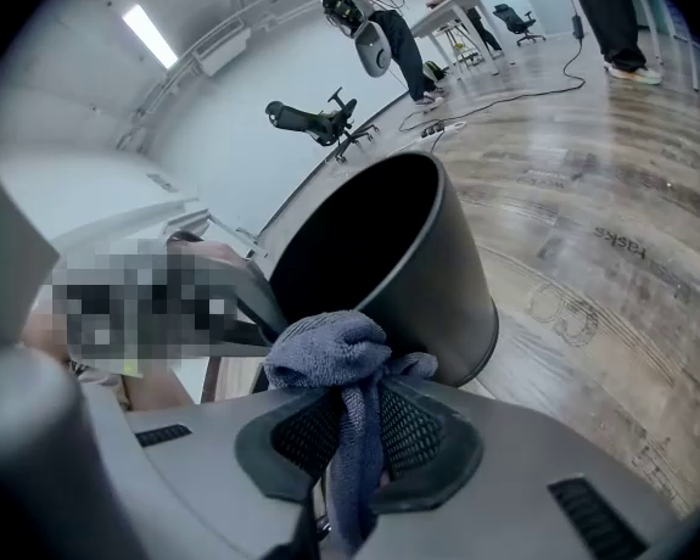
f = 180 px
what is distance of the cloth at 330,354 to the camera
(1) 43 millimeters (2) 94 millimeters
2
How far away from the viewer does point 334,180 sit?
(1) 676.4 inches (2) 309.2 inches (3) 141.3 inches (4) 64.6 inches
4
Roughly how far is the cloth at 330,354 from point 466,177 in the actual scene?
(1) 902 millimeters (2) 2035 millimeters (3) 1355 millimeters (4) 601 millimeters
4
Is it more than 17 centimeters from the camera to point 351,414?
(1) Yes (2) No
2
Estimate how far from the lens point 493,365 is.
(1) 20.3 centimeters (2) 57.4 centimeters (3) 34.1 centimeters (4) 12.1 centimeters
1
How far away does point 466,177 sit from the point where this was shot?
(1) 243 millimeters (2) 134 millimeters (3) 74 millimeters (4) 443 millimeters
4
